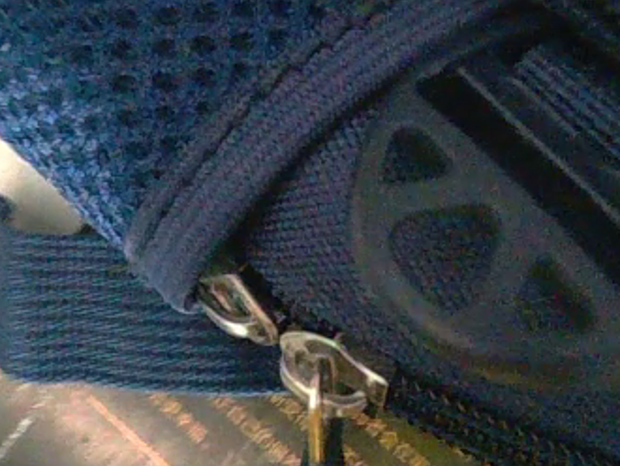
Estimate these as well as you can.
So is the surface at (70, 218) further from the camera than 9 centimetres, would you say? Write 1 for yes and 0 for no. 1
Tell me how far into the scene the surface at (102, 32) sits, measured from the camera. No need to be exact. 7 centimetres
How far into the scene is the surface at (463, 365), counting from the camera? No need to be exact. 7 centimetres
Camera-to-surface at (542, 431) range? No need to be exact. 8 centimetres
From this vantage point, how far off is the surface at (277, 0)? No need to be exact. 7 centimetres
